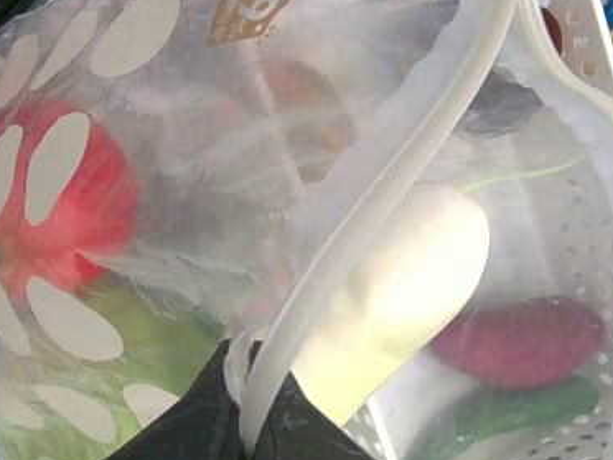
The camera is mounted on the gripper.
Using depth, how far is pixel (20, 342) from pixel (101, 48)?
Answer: That's roughly 3.7 in.
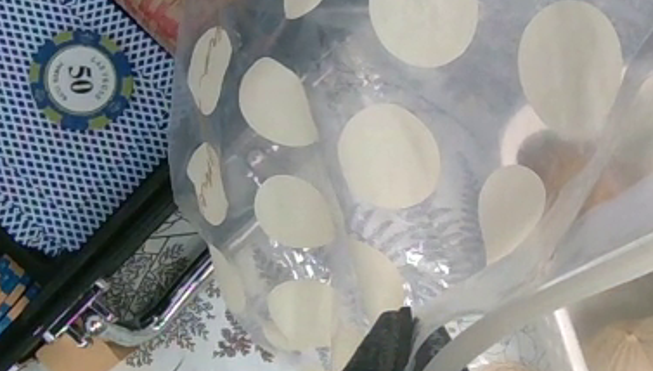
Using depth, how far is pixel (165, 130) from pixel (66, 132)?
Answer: That's roughly 1.5 in.
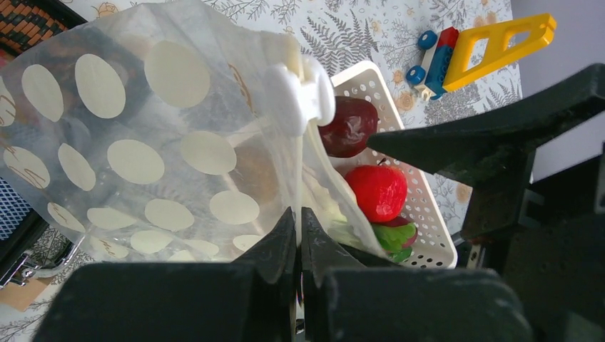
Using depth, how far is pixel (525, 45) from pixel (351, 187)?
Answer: That's roughly 10.4 in.
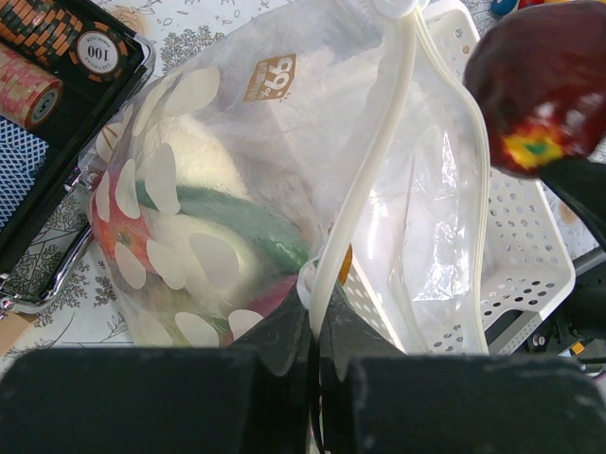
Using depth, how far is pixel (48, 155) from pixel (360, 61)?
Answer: That's roughly 9.4 in.
